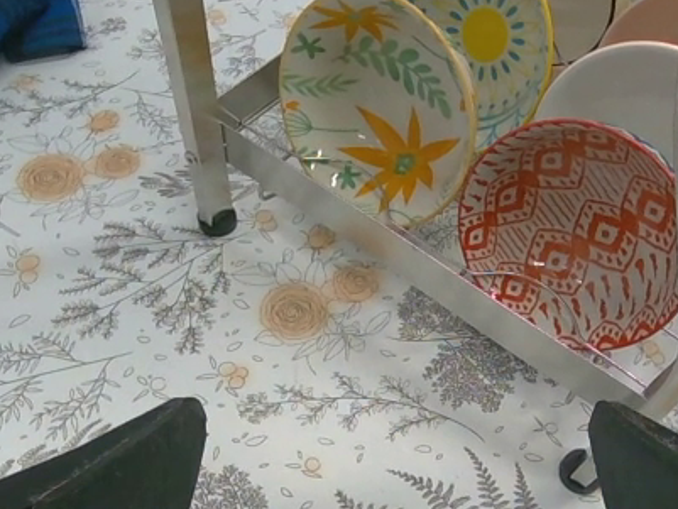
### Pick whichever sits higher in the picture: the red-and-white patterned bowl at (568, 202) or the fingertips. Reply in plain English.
In the picture, the red-and-white patterned bowl at (568, 202) appears higher than the fingertips.

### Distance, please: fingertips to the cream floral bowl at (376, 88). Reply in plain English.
Roughly 27.3 cm.

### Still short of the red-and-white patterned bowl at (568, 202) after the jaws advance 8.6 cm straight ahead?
yes

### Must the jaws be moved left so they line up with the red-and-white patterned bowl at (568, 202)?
no

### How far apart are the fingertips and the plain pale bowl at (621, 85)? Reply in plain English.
Distance is 24.8 cm.

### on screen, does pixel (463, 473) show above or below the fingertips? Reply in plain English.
In the image, pixel (463, 473) is below the fingertips.

